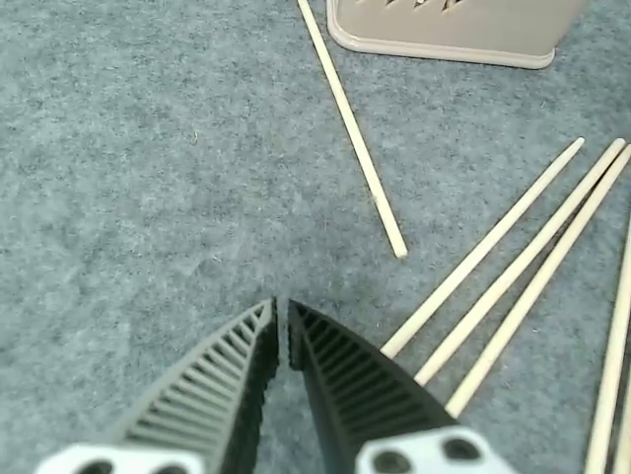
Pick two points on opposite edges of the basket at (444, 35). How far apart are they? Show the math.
Actual span ≈ 11.3 cm
Edge pixels: (330, 34), (563, 34)
Span in pixels = 563 - 330 = 233 px
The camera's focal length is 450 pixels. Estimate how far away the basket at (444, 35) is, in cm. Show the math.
Distance from the camera = focal length × actual span / span in pixels = 450 × 11.3 / 233 = 21.8 cm
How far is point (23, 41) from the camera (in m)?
0.20
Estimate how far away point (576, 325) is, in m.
0.18
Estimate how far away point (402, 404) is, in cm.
8.8
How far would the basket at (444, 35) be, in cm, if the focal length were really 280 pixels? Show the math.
Distance from the camera = focal length × actual span / span in pixels = 280 × 11.3 / 233 = 13.6 cm
